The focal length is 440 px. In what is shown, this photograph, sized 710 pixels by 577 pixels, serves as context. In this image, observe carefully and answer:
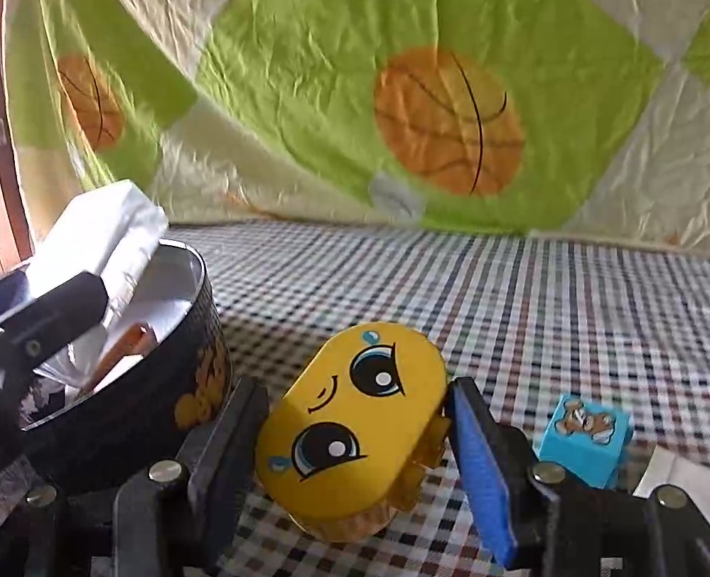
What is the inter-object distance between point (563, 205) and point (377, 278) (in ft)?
0.70

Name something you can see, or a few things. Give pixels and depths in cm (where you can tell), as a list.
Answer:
- white scrap (684, 484)
- tin (121, 424): 17.0 cm

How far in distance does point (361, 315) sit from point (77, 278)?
0.801 ft

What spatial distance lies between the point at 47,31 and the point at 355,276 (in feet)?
2.08

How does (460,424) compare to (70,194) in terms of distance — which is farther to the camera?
(70,194)

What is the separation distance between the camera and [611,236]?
0.42 m

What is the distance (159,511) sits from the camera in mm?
63

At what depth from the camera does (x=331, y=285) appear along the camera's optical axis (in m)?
0.39

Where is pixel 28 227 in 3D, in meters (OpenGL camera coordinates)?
(-0.656, 0.118, -0.693)

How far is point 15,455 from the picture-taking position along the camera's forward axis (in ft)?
0.22

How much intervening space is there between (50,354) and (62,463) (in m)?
0.08

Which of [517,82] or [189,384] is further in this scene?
[517,82]

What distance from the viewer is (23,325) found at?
3.73 inches

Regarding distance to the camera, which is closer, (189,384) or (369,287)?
(189,384)

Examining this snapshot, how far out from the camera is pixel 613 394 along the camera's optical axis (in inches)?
9.14

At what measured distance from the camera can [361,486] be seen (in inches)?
3.60

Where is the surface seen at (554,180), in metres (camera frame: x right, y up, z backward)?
(0.205, 0.110, -0.406)

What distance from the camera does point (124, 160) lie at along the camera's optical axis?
1.817 ft
